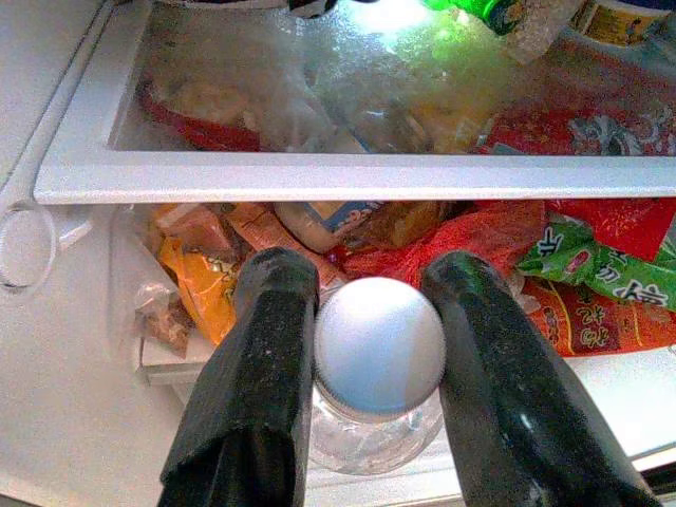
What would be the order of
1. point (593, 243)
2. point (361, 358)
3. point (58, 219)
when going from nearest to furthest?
point (361, 358) < point (58, 219) < point (593, 243)

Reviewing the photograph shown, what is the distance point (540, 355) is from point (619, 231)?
36.7cm

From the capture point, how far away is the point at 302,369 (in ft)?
0.214

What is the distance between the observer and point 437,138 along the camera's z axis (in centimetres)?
44.7

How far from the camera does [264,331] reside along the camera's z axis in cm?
6.8

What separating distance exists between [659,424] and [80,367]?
0.626 meters

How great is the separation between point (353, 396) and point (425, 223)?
1.275 ft

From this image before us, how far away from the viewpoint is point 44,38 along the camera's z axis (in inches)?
9.99

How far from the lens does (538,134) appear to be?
43.8cm

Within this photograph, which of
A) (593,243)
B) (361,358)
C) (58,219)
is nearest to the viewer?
(361,358)

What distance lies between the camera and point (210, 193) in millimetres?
248

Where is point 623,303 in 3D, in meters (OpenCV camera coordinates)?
(0.293, 0.053, 0.445)

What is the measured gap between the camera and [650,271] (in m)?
0.380

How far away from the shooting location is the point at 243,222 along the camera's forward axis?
42.9 cm

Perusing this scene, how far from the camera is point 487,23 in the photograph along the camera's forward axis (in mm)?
426

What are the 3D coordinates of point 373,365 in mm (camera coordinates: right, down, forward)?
(6, 21, 79)

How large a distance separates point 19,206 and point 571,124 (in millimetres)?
474

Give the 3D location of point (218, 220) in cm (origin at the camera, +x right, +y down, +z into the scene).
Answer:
(-12.1, -3.2, 42.4)

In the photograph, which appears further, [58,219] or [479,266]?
[58,219]

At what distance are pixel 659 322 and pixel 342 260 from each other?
1.116 ft

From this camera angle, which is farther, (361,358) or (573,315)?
(573,315)

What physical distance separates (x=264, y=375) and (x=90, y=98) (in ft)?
0.988

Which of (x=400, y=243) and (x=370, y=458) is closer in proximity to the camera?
(x=370, y=458)
